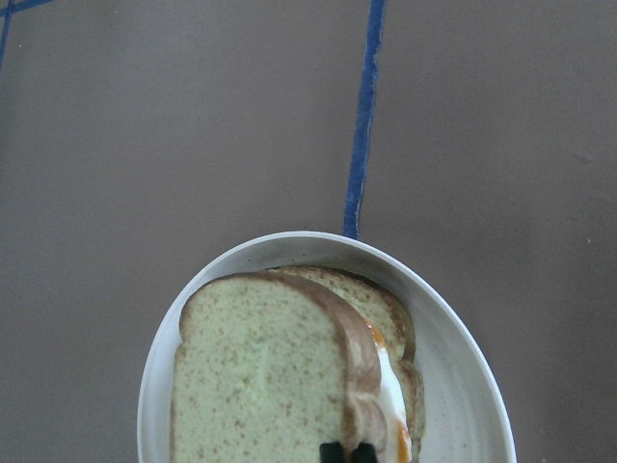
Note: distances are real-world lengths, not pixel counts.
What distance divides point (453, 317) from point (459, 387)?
0.106ft

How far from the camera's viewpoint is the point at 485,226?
21.8 centimetres

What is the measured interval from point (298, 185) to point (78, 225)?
201 millimetres

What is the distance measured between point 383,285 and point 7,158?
391 millimetres

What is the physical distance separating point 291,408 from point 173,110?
0.245m

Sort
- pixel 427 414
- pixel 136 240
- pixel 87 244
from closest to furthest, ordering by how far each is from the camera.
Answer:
1. pixel 427 414
2. pixel 136 240
3. pixel 87 244

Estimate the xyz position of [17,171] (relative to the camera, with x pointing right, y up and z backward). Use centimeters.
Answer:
(-26.9, 5.4, -41.0)

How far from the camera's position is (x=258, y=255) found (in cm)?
24.0

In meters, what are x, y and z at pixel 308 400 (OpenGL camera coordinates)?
(0.000, -0.061, -0.158)

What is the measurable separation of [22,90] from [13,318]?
0.217m

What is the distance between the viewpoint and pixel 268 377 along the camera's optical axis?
0.554 feet

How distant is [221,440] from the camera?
177 mm

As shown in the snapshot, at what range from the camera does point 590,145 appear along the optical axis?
7.96 inches

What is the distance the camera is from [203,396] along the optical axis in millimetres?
184

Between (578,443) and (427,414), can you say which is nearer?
(578,443)

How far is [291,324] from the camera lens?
0.167 m

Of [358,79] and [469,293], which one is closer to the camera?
[469,293]

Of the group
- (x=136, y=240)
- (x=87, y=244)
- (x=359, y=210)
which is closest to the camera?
(x=359, y=210)

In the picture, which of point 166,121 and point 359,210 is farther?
point 166,121

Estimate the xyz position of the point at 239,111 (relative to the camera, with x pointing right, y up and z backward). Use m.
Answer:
(-0.047, 0.080, -0.300)

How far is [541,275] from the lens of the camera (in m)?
0.204

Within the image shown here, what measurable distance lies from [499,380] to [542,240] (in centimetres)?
6.7

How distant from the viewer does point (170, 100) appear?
1.086 feet
